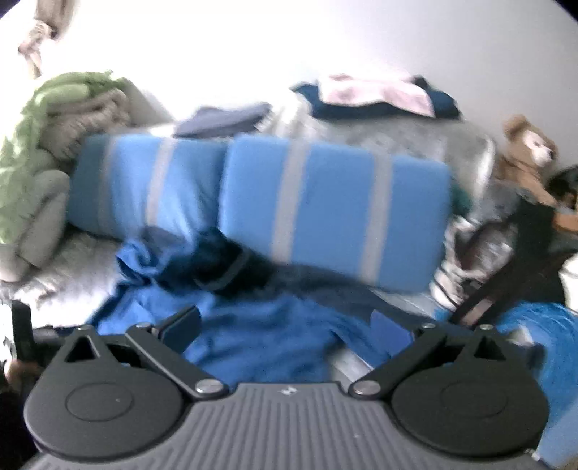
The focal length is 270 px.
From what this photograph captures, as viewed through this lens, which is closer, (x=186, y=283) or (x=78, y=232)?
(x=186, y=283)

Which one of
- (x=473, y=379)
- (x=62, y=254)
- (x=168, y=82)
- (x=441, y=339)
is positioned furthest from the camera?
(x=168, y=82)

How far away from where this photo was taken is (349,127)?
0.67 metres

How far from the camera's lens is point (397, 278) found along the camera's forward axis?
620mm

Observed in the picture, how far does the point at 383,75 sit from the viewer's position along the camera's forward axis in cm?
71.4

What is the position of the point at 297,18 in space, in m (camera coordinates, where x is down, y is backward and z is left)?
(-0.745, -0.658, -0.028)

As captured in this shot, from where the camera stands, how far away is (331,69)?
2.423ft

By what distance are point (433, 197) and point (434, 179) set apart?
0.04 metres

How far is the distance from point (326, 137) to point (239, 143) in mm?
234

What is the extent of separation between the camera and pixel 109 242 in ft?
2.50

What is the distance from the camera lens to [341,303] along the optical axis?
0.55 m

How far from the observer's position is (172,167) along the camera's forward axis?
0.68 m

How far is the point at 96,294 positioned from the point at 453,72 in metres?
1.27

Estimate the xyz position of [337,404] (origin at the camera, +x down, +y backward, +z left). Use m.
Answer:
(0.034, -0.051, -0.011)

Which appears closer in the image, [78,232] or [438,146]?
[438,146]

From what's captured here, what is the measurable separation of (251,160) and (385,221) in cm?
35.4

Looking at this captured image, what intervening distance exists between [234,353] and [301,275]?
236 mm

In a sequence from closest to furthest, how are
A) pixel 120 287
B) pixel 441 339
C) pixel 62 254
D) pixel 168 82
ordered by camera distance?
pixel 441 339 → pixel 120 287 → pixel 62 254 → pixel 168 82

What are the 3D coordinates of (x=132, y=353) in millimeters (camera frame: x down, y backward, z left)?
(35, -74, 52)

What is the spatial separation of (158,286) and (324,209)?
41.6cm

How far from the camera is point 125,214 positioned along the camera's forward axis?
716 mm

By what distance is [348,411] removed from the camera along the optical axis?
0.05 m
